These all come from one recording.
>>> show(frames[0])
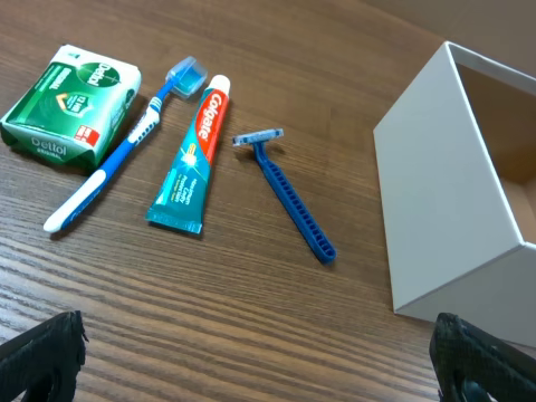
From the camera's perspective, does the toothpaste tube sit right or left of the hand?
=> left
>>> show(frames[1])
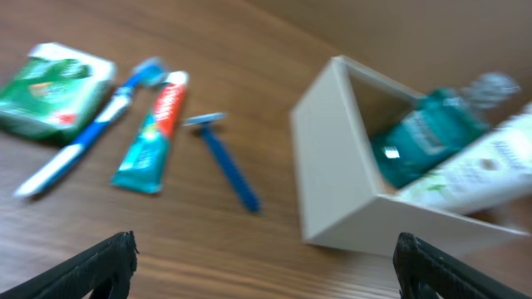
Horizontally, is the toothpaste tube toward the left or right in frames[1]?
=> left
